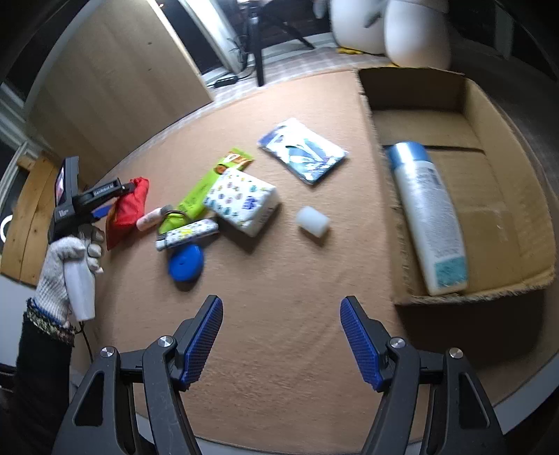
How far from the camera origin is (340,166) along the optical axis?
22.7 cm

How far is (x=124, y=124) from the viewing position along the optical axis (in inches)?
12.92

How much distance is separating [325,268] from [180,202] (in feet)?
0.738

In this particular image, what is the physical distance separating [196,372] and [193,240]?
8.07 inches

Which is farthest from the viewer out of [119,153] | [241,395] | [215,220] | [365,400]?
[119,153]

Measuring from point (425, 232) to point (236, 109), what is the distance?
1.184 ft

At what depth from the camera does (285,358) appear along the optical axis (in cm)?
17.8

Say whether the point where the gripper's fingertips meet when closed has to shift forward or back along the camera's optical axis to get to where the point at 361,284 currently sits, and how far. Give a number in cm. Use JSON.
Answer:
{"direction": "forward", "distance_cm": 5.2}

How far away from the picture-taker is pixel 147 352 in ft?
0.203

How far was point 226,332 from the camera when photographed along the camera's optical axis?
8.00 inches

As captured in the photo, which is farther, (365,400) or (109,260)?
(109,260)

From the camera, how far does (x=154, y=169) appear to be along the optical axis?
351 mm

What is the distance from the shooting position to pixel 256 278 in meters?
0.213

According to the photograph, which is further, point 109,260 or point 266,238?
point 109,260

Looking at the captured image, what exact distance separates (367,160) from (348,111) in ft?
0.321

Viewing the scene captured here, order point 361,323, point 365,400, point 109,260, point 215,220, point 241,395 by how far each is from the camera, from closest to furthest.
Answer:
point 361,323 → point 365,400 → point 241,395 → point 215,220 → point 109,260

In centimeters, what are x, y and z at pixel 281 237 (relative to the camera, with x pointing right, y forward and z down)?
(0.1, 22.0, -0.4)

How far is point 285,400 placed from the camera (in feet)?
0.536

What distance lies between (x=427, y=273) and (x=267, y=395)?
0.179 meters

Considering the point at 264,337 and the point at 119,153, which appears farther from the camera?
the point at 119,153

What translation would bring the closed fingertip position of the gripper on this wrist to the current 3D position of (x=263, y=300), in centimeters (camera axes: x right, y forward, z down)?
(-1.8, 7.4, 2.0)

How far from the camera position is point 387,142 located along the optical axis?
0.216 meters

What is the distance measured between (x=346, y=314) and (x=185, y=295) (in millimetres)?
199

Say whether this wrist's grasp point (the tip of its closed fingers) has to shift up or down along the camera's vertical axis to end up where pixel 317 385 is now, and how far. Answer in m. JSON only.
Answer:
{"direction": "down", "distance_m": 0.093}

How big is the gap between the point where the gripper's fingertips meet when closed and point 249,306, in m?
0.088

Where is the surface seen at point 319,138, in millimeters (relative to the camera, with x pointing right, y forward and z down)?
(49, 249, -132)

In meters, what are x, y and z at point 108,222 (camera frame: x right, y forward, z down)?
(-0.289, 0.273, -0.032)
